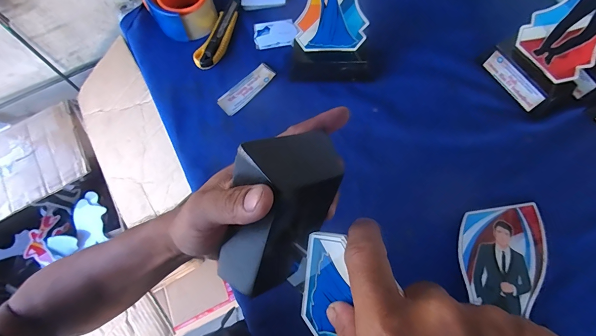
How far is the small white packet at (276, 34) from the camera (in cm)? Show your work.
Endpoints: (253, 37), (298, 31)
True span: about 8.0 cm
Span in the image = sqrt((298 - 253)^2 + (37 - 31)^2) = 45 px
Focal length: about 320 px
Depth = focal length * true span / span in the image = 320 * 8.0 / 45 = 56.9 cm
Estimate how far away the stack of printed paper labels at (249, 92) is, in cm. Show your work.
Endpoints: (222, 109), (271, 69)
True span: about 10.5 cm
Span in the image = sqrt((271 - 222)^2 + (109 - 69)^2) = 63 px
Depth = focal length * true span / span in the image = 320 * 10.5 / 63 = 53.3 cm
